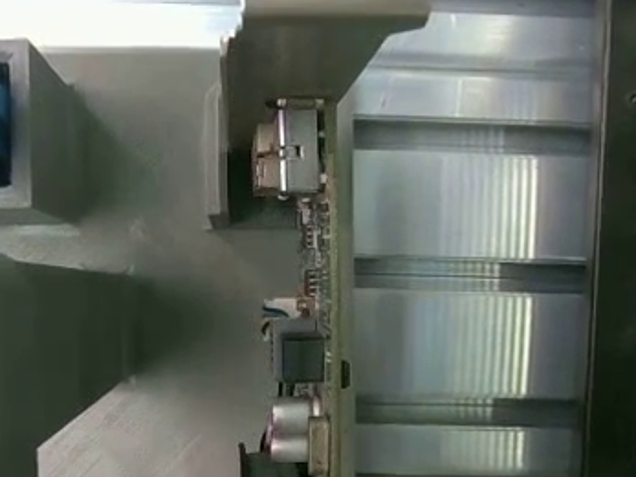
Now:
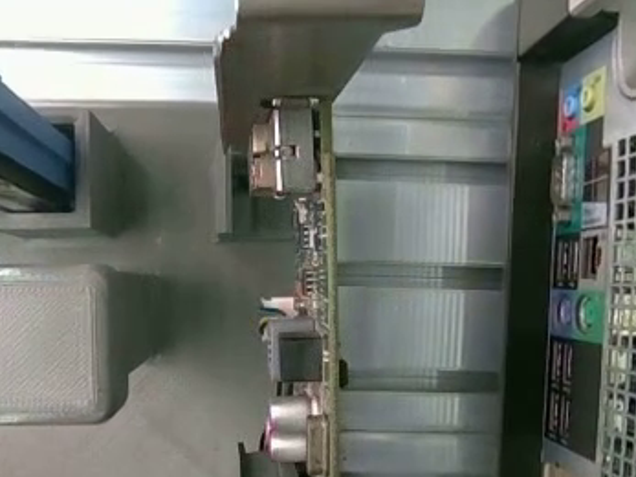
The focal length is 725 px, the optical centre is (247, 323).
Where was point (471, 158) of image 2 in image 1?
[541, 122]
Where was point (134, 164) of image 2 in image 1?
[100, 128]
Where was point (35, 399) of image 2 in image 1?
out of view
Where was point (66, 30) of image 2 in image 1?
out of view
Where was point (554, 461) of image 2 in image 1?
out of view
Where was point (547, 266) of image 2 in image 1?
out of view
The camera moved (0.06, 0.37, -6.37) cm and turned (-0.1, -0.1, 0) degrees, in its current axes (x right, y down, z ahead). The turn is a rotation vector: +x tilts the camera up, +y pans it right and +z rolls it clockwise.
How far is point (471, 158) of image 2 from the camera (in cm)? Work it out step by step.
Match in image 1: (541, 122)
Lens distortion: small
With the camera's turn undone = (541, 122) rotated by (0.1, 0.1, 0) degrees = (543, 120)
Parallax in x = 543 - 471 = 72 px
Pixels from centre = 543 - 247 = 296 px
Depth = (focal length · move right - pixels from centre · move ahead) / parallax = (725 · 0.06 - 296 · (-6.37)) / 72 = (43.5 - (-1885.52)) / 72 = 1929.02 / 72 = 26.8 cm
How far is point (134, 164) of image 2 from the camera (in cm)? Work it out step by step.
Match in image 1: (100, 128)
Lens distortion: small
With the camera's turn undone = (100, 128) rotated by (0.1, 0.1, 0) degrees = (101, 127)
Parallax in y = 127 - 164 = -37 px
Pixels from centre = 127 - 323 = -196 px
Depth = (focal length · move down - pixels from centre · move ahead) / parallax = (725 · 0.37 - (-196) · (-6.37)) / (-37) = (268.25 - 1248.52) / (-37) = -980.27 / (-37) = 26.5 cm
